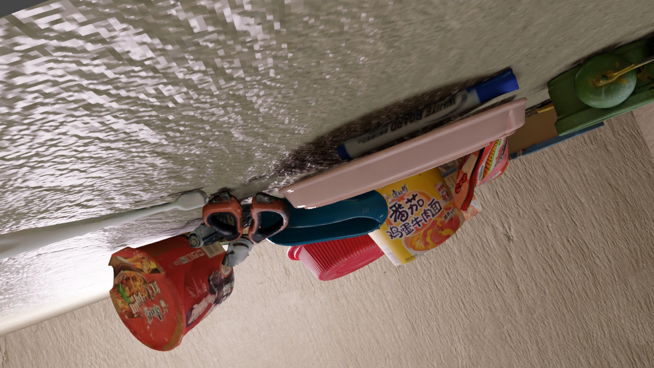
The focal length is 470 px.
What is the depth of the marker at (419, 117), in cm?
36.6
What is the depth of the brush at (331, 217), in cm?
51.3
